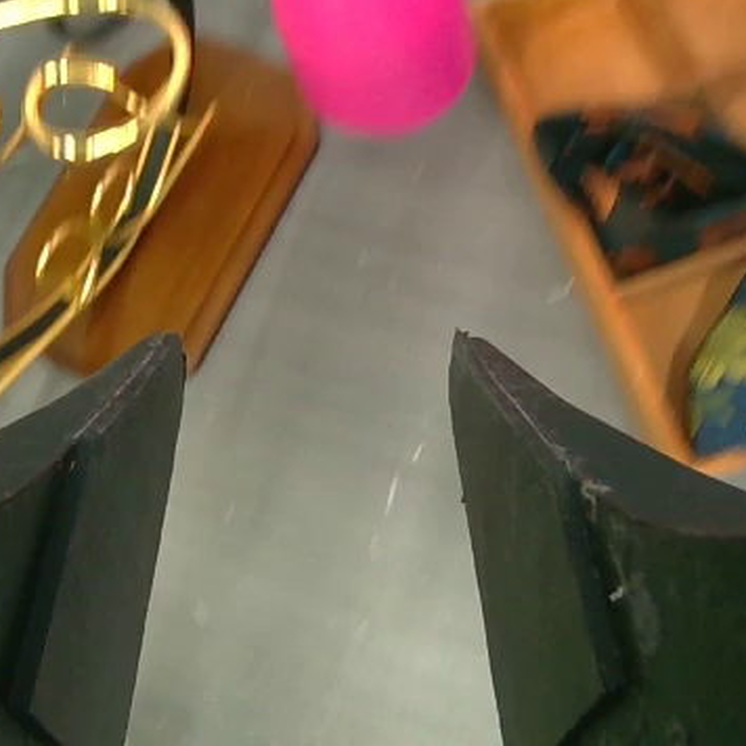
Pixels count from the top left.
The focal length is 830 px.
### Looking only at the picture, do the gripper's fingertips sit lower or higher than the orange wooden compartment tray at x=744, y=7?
lower

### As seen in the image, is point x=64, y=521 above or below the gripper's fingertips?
below

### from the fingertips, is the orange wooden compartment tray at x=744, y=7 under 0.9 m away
yes

